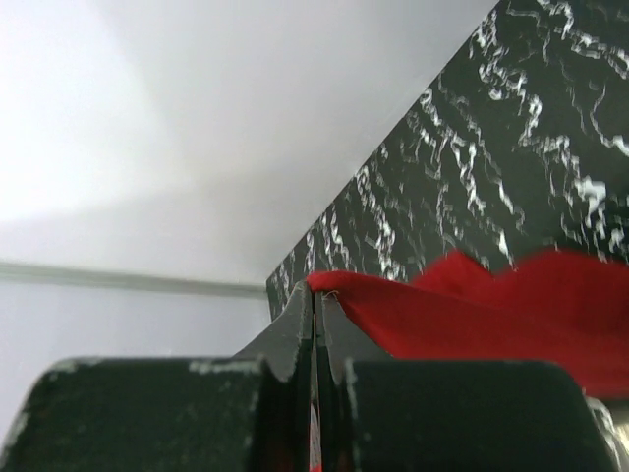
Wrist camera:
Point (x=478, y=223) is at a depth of 57.9 cm.
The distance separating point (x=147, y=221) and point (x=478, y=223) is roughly 67.4 cm.
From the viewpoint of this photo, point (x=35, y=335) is 84.7 cm away.
